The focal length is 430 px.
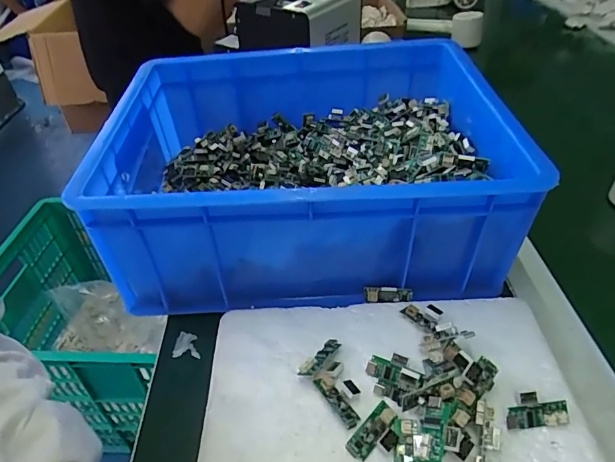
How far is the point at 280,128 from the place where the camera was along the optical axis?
1.644ft

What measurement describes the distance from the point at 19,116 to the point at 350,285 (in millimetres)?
2415

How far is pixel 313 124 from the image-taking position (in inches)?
19.72

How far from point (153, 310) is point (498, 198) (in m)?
0.285

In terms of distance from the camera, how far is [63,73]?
47.97 inches

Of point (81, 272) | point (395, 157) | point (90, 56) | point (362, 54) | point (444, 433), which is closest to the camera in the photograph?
point (444, 433)

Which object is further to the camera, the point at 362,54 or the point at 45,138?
the point at 45,138

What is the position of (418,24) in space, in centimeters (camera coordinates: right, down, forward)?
(22.6, -42.0, 88.1)

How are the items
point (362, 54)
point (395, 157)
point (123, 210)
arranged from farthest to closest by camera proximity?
point (362, 54) > point (395, 157) > point (123, 210)

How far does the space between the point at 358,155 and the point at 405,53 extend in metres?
0.120

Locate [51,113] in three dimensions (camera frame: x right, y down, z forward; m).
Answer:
(-1.450, -0.664, 2.454)

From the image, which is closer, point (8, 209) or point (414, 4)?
point (414, 4)

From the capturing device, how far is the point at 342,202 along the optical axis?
0.288 m

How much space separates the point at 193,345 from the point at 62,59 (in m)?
1.179

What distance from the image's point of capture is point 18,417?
0.855ft

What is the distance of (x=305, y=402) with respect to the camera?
0.296 metres

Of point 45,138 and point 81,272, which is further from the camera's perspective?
point 45,138

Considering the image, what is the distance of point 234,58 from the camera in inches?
18.12

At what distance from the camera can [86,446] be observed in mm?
278

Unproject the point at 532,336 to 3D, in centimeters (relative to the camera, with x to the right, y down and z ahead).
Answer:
(16.8, 7.9, 32.4)

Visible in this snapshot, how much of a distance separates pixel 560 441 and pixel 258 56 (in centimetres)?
42.1

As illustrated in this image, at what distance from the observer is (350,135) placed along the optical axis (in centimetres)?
47.4

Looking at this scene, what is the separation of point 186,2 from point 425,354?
0.780 metres
